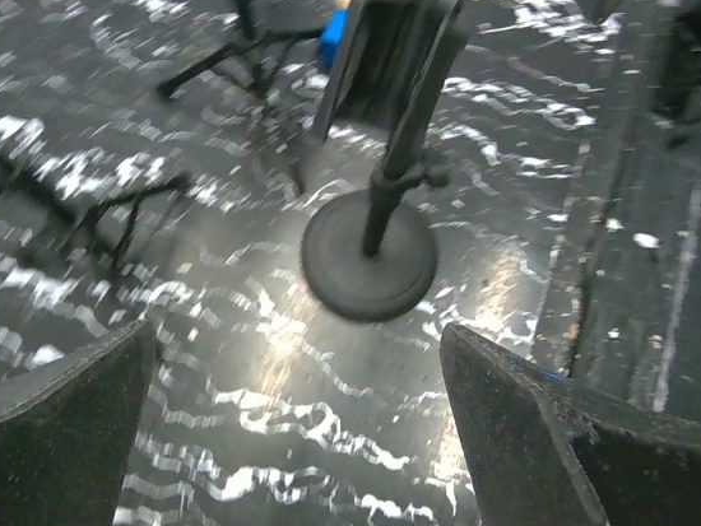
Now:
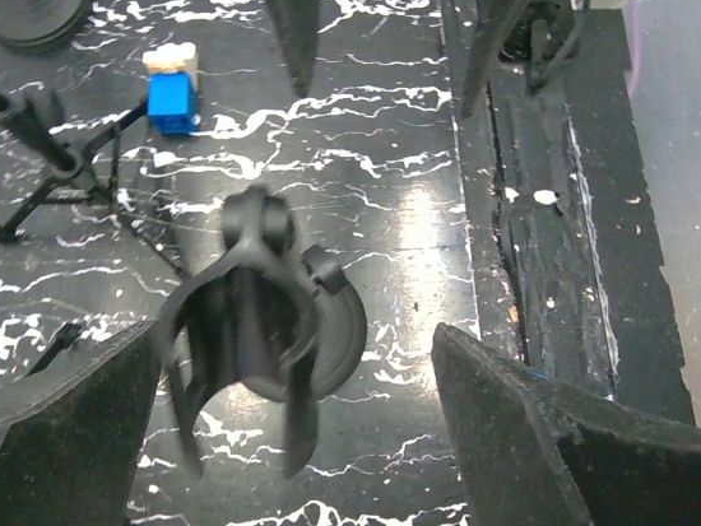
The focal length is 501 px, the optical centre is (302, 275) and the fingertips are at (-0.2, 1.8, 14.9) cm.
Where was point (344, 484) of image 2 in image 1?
[357, 402]
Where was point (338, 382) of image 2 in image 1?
[387, 314]
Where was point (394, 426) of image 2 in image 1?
[422, 374]
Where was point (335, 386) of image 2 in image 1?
[384, 317]
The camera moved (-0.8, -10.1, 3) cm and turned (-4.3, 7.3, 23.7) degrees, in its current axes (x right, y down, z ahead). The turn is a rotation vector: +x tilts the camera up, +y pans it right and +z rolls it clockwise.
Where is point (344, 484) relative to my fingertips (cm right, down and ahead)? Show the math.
Match in image 1: (357, 402)
Lens distortion: small
Without the rotation = (357, 402) rotated by (4.3, -7.3, -23.7) degrees = (332, 343)
Disparity in y = 343 - 484 = -141 px
Pixels from centre = 343 - 275 = 68 px
Depth = (focal length · move down - pixels from centre · move ahead) / disparity = (501 · (-10.1) - 68 · 3) / (-141) = (-5060.1 - 204) / (-141) = -5264.1 / (-141) = 37.3 cm
Right of the camera = (x - centre x) · depth / focal length = (344 - 302) · 37.3 / 501 = 3.1 cm
Down from the camera = (y - centre y) · depth / focal length = (484 - 275) · 37.3 / 501 = 15.6 cm
Offset = (right, down, depth) - fingertips = (3.1, 15.6, 37.3) - (-0.2, 1.8, 14.9) = (3.3, 13.8, 22.4) cm
Between the fingers? no
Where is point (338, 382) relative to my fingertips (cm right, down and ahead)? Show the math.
Match in image 1: (387, 314)
Lens distortion: small
Without the rotation = (387, 314) rotated by (4.3, -7.3, -23.7) degrees = (325, 253)
Disparity in y = 253 - 382 = -129 px
Pixels from centre = 253 - 275 = -22 px
Depth = (focal length · move down - pixels from centre · move ahead) / disparity = (501 · (-10.1) - (-22) · 3) / (-129) = (-5060.1 - (-66)) / (-129) = -4994.1 / (-129) = 38.7 cm
Right of the camera = (x - centre x) · depth / focal length = (338 - 302) · 38.7 / 501 = 2.8 cm
Down from the camera = (y - centre y) · depth / focal length = (382 - 275) · 38.7 / 501 = 8.3 cm
Offset = (right, down, depth) - fingertips = (2.8, 8.3, 38.7) - (-0.2, 1.8, 14.9) = (3.0, 6.5, 23.8) cm
Between the fingers? no
